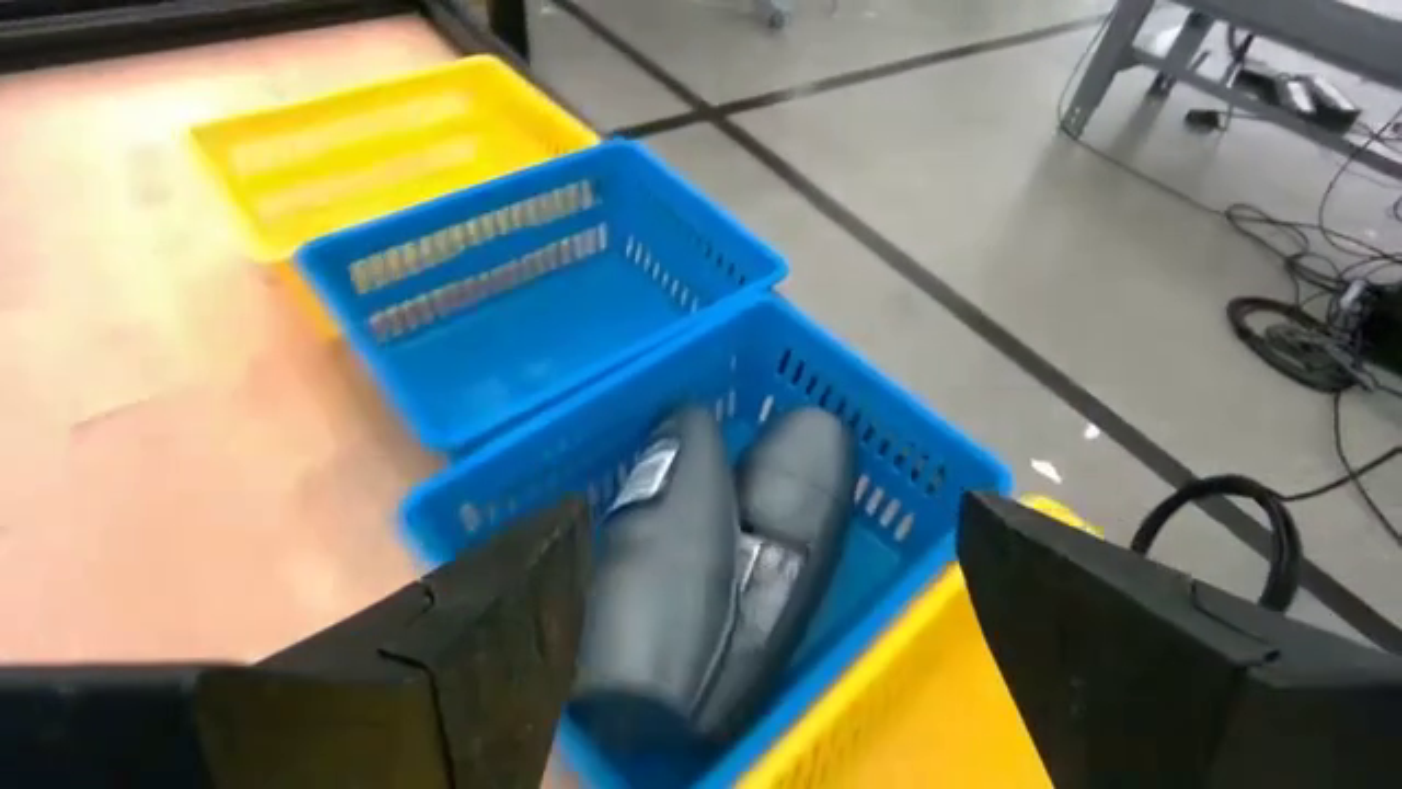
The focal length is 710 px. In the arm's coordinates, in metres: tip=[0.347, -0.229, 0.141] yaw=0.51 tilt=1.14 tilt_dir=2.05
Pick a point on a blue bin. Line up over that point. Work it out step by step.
Blue bin: pixel (498, 292)
Going straight down, the gripper lands at: (715, 733)
Gap right in the image ≈ -0.096 m
Gap up in the image ≈ 0.193 m
Image right, in the arm's axes = (cos(yaw), sin(yaw)) = (cos(0.51), sin(0.51)) = (0.873, 0.488)
Image up, in the arm's axes = (-sin(yaw), cos(yaw)) = (-0.488, 0.873)
Move = gap right × image right + gap up × image up = -0.096 × (0.873, 0.488) + 0.193 × (-0.488, 0.873) = (-0.178, 0.122) m
Goal = tip + move = (0.347, -0.229) + (-0.178, 0.122) = (0.169, -0.107) m
Length of the move = √((-0.178)² + 0.122²) = 0.216 m
Lined up before moving (within 0.02 m)? 0.216 ≥ 0.02, so no
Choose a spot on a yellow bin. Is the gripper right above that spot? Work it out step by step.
Yellow bin: pixel (334, 161)
Going straight down, the gripper lands at: (715, 733)
Gap right in the image ≈ -0.185 m
Gap up in the image ≈ 0.257 m
Image right, in the arm's axes = (cos(yaw), sin(yaw)) = (cos(0.51), sin(0.51)) = (0.873, 0.488)
Image up, in the arm's axes = (-sin(yaw), cos(yaw)) = (-0.488, 0.873)
Move = gap right × image right + gap up × image up = -0.185 × (0.873, 0.488) + 0.257 × (-0.488, 0.873) = (-0.287, 0.134) m
Goal = tip + move = (0.347, -0.229) + (-0.287, 0.134) = (0.060, -0.095) m
Length of the move = √((-0.287)² + 0.134²) = 0.317 m
Lined up (within 0.02 m)? 0.317 ≥ 0.02, so no
